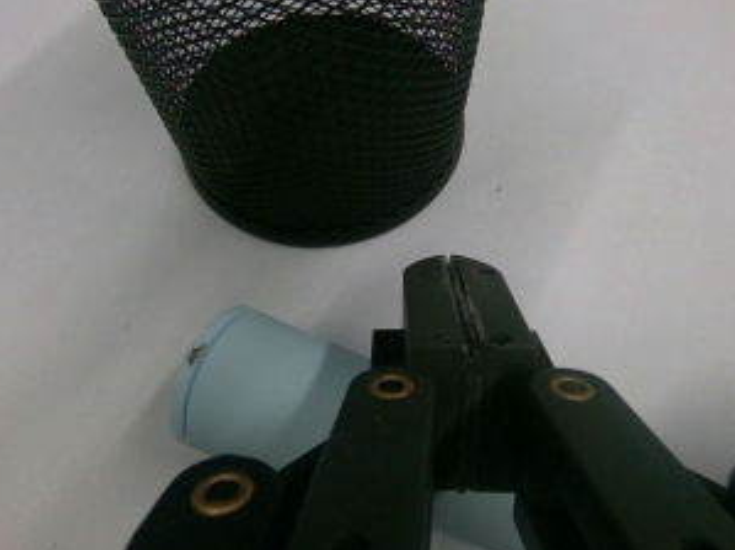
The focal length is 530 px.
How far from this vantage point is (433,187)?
0.482 feet

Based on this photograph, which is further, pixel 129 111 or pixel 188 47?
pixel 129 111

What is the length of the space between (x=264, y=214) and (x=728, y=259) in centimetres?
12.7

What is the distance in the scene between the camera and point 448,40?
0.330ft

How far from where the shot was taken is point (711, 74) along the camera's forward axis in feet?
0.550

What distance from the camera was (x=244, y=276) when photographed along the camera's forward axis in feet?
0.466

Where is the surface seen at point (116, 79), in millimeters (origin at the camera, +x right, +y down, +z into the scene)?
(-79, -62, 172)

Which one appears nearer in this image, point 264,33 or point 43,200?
point 264,33

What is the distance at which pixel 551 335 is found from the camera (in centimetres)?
13.3

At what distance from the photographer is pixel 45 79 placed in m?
0.172

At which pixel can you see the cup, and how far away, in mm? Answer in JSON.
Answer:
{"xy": [310, 99], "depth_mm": 99}

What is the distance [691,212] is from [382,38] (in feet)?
0.361

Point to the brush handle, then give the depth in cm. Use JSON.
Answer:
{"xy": [251, 381], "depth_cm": 10.1}

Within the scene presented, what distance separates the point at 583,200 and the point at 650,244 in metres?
0.022

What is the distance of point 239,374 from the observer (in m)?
0.102

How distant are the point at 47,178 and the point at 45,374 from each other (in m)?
0.059

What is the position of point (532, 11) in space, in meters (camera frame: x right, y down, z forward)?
(0.058, -0.092, 0.180)

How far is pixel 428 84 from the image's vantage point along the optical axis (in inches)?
4.16

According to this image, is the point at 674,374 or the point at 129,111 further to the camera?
the point at 129,111
